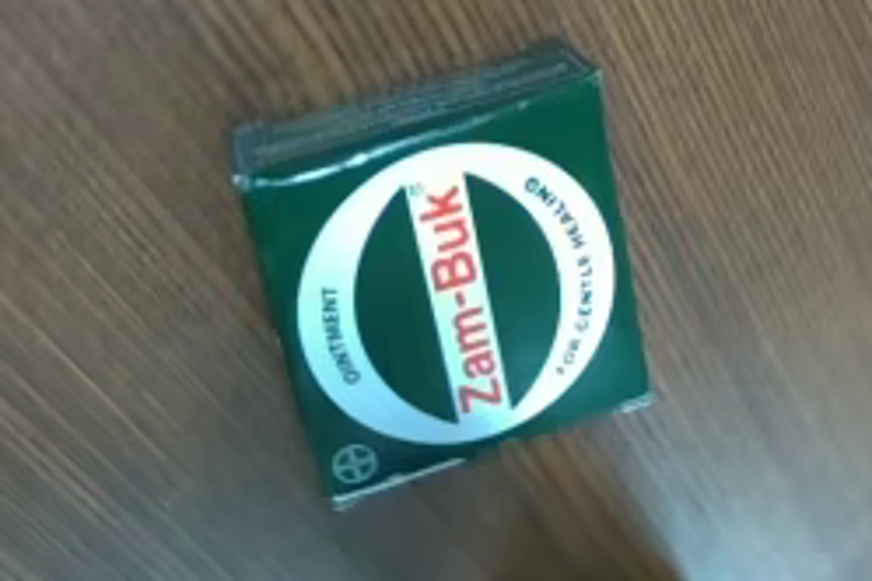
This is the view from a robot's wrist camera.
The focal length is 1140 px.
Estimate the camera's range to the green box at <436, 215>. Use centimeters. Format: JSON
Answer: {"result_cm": 18.8}
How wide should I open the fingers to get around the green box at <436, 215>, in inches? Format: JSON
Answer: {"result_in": 2.4}
